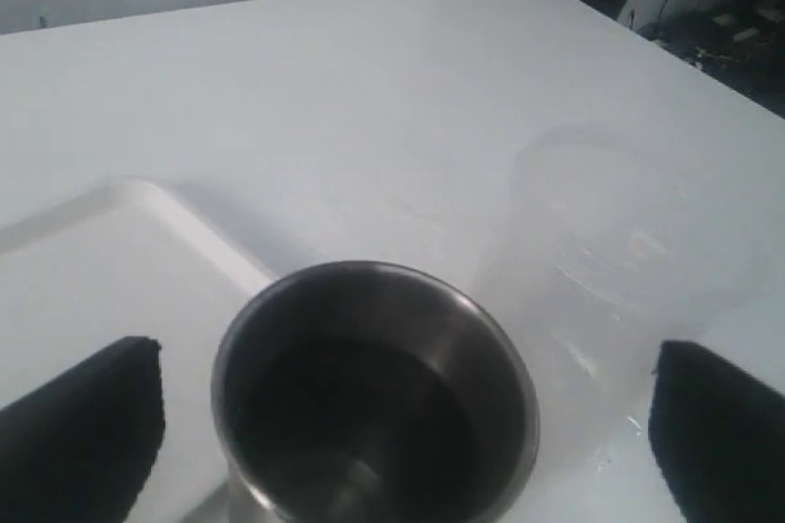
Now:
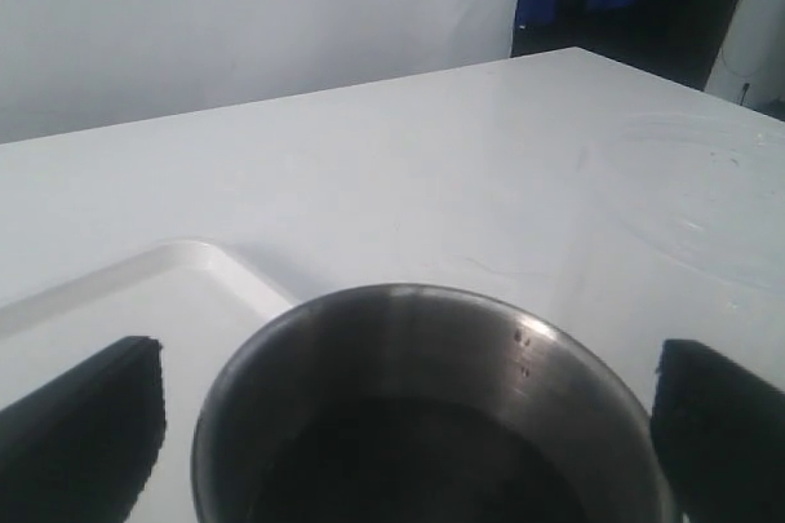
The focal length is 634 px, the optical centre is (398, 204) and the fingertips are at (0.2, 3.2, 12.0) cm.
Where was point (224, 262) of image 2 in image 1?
[168, 204]
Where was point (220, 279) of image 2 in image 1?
[165, 220]
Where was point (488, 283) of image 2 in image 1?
[420, 230]
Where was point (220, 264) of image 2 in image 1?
[164, 205]
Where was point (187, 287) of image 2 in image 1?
[134, 227]
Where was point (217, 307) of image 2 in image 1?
[164, 250]
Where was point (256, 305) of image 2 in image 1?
[202, 249]
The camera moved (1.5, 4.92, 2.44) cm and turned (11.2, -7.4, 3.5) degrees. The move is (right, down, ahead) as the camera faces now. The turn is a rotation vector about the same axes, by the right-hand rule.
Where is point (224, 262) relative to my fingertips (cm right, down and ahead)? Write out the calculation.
Same point in image 1: (168, 204)
Lens distortion: small
With the camera's turn undone = (168, 204) rotated by (-11.2, 7.4, -3.5) degrees = (258, 339)
Disparity in y = 339 - 262 = 77 px
Pixels from centre = 339 - 204 = 135 px
Depth = (focal length * move down - pixels from centre * move ahead) / disparity = (634 * 4.92 - 135 * 2.44) / 77 = (3119.28 - 329.4) / 77 = 2789.88 / 77 = 36.2 cm
Right of the camera = (x - centre x) * depth / focal length = (224 - 398) * 36.2 / 634 = -9.9 cm
Down from the camera = (y - centre y) * depth / focal length = (262 - 204) * 36.2 / 634 = 3.3 cm
From the fingertips = (right, down, depth) - fingertips = (-9.9, 3.3, 36.2) - (0.2, 3.2, 12.0) = (-10.1, 0.1, 24.2) cm
Is that point where the fingertips would close? no
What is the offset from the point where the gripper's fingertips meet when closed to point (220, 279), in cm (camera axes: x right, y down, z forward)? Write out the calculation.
Same point in image 1: (165, 220)
Lens distortion: small
With the camera's turn undone = (165, 220) rotated by (-11.2, 7.4, -3.5) degrees = (255, 355)
Disparity in y = 355 - 279 = 76 px
Pixels from centre = 355 - 204 = 151 px
Depth = (focal length * move down - pixels from centre * move ahead) / disparity = (634 * 4.92 - 151 * 2.44) / 76 = (3119.28 - 368.44) / 76 = 2750.84 / 76 = 36.2 cm
Right of the camera = (x - centre x) * depth / focal length = (220 - 398) * 36.2 / 634 = -10.2 cm
Down from the camera = (y - centre y) * depth / focal length = (279 - 204) * 36.2 / 634 = 4.3 cm
From the fingertips = (right, down, depth) - fingertips = (-10.2, 4.3, 36.2) - (0.2, 3.2, 12.0) = (-10.4, 1.1, 24.2) cm
Is that point where the fingertips would close? no
